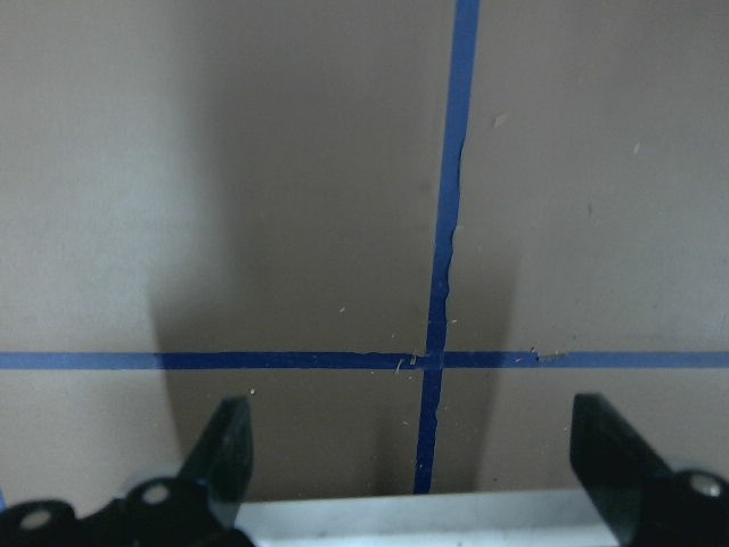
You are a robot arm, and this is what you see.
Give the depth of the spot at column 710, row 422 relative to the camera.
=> The z-distance from the camera to the spot at column 710, row 422 is 11.6 in.
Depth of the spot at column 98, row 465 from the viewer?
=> In this image, the depth of the spot at column 98, row 465 is roughly 11.2 in.
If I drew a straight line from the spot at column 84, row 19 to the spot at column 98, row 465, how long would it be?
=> Going straight from the spot at column 84, row 19 to the spot at column 98, row 465 covers 8.7 in.
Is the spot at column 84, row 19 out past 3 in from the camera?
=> Yep.
